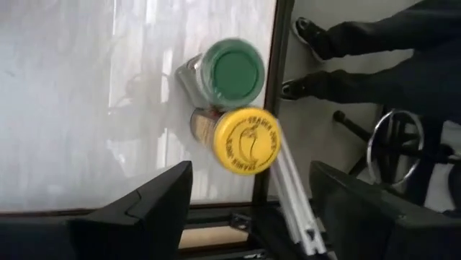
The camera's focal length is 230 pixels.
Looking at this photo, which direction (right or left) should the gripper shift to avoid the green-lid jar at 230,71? right
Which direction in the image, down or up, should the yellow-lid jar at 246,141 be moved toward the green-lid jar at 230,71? up
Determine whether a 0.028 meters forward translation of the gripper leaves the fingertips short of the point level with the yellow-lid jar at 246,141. yep
